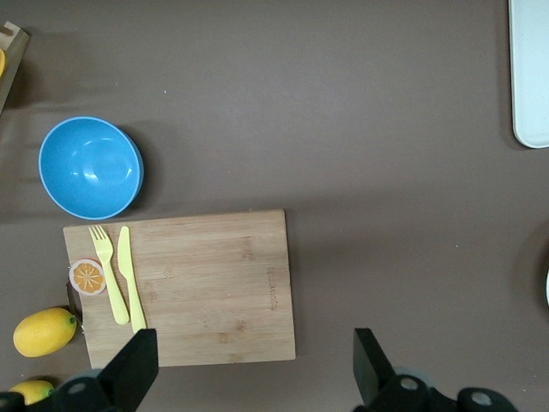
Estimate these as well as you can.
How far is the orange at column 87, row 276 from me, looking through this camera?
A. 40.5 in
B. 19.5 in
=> B.
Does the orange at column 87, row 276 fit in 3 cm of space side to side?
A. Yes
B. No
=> B.
